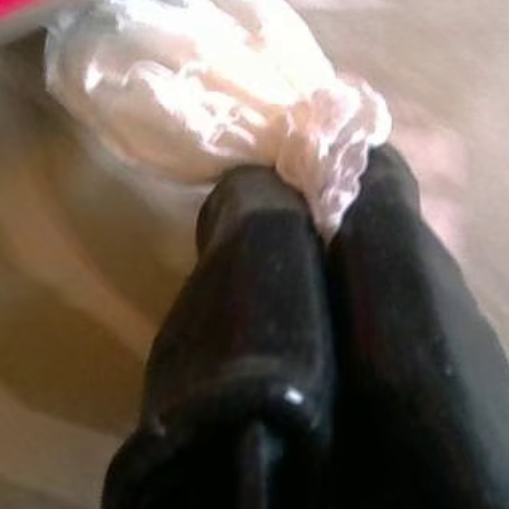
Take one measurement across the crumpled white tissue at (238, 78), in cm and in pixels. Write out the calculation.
Actual size: about 3.4 cm
Edge pixels: (155, 168), (298, 14)
Size in pixels = sqrt((298 - 155)^2 + (168 - 14)^2) = 210 px
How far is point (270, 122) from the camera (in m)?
0.09
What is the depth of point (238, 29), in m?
0.10
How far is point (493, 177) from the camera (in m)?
0.11
